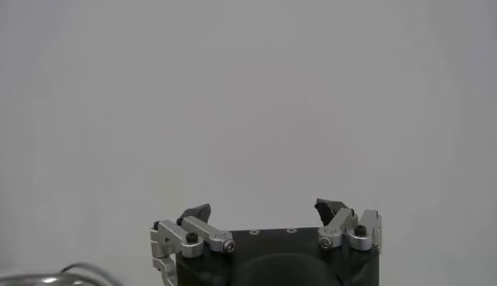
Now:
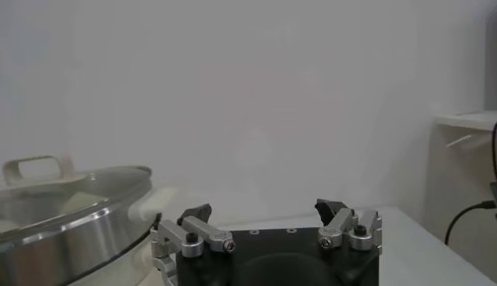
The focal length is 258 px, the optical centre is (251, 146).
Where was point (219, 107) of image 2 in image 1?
[289, 195]
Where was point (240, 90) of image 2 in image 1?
[331, 173]
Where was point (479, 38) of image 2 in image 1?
out of view
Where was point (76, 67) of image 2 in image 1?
[99, 104]
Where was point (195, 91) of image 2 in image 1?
[252, 161]
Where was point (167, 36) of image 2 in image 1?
[218, 69]
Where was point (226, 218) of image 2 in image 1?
out of view
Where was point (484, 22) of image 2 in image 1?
out of view
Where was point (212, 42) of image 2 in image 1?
[291, 83]
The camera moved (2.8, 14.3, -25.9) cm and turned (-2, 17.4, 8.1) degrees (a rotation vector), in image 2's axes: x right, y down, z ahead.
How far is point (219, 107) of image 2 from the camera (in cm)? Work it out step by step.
Same point in image 1: (289, 195)
Lens distortion: small
Without the rotation = (289, 195) rotated by (2, -17.4, -8.1) degrees = (216, 185)
Shift in y = 185 - 107 = 78 px
Pixels from centre = 185 - 146 = 39 px
Depth = (focal length * move down - pixels from centre * move ahead) / shift = (258 * 14.3 - 39 * (-25.9)) / 78 = (3689.4 - (-1010.1)) / 78 = 4699.5 / 78 = 60.2 cm
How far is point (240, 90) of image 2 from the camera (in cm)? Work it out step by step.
Same point in image 1: (331, 173)
Lens distortion: small
Without the rotation = (331, 173) rotated by (2, -17.4, -8.1) degrees = (253, 157)
Shift in y = 157 - 90 = 67 px
Pixels from centre = 157 - 146 = 11 px
Depth = (focal length * move down - pixels from centre * move ahead) / shift = (258 * 14.3 - 11 * (-25.9)) / 67 = (3689.4 - (-284.9)) / 67 = 3974.3 / 67 = 59.3 cm
